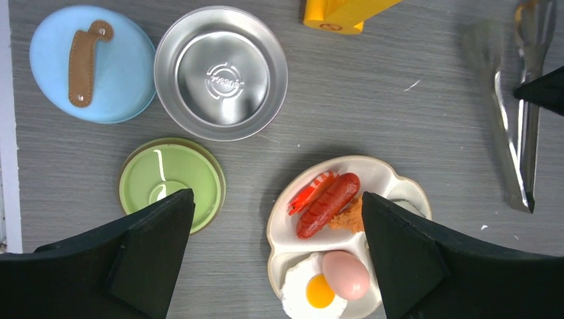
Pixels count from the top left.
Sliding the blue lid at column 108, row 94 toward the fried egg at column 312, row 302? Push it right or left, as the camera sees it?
right
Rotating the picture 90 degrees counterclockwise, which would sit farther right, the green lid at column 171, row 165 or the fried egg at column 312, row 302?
the fried egg
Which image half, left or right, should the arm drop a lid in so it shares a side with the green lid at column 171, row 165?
left
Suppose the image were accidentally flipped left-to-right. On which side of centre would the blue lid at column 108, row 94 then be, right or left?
right
